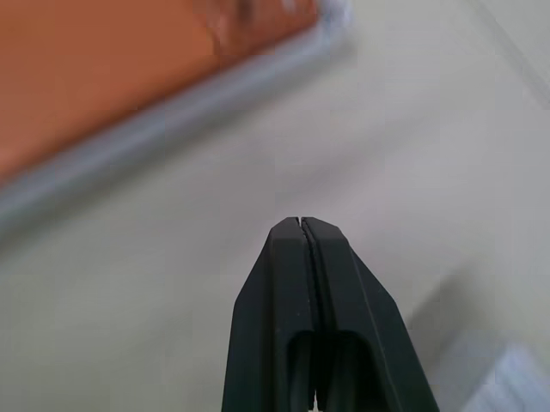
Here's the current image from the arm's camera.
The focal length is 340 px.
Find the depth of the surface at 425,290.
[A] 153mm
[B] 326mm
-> A
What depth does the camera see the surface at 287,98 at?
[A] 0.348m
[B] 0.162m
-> B
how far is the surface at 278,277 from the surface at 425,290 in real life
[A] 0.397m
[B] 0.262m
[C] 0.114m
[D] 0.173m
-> C
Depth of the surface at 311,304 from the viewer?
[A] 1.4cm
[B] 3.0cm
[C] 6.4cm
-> C
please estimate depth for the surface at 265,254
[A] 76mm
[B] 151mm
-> A
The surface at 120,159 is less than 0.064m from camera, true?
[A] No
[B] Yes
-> A
